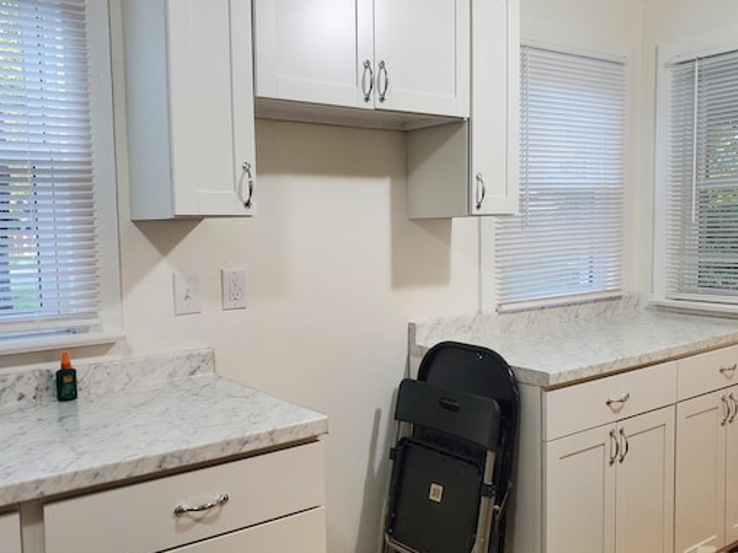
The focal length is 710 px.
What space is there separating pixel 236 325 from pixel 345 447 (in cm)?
63

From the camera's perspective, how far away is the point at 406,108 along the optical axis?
222cm

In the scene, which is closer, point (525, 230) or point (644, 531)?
point (644, 531)

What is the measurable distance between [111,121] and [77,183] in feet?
0.66

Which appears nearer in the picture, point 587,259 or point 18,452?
point 18,452

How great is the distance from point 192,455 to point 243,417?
22cm

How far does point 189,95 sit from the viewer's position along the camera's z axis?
1.80m

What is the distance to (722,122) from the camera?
10.2 ft

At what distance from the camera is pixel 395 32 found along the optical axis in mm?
2186

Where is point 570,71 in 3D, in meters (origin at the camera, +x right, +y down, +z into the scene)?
(0.90, -0.91, 3.14)

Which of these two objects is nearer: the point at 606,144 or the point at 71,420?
the point at 71,420

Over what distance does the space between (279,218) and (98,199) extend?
22.7 inches

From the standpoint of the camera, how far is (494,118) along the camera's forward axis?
2443 mm

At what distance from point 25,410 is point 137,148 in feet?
2.49

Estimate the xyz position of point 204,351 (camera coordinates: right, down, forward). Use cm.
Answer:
(-51, 23, 219)

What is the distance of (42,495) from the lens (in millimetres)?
1366

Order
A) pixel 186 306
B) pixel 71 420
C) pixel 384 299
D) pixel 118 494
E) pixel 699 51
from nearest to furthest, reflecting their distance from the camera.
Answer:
1. pixel 118 494
2. pixel 71 420
3. pixel 186 306
4. pixel 384 299
5. pixel 699 51

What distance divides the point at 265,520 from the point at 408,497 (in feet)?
2.83

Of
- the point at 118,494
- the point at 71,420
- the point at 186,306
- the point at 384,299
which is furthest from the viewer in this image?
the point at 384,299

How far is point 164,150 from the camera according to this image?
1.83 meters

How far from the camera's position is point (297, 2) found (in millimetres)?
1976

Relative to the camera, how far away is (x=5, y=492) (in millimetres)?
1325

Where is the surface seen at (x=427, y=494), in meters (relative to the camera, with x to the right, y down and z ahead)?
(0.20, 0.72, 2.34)
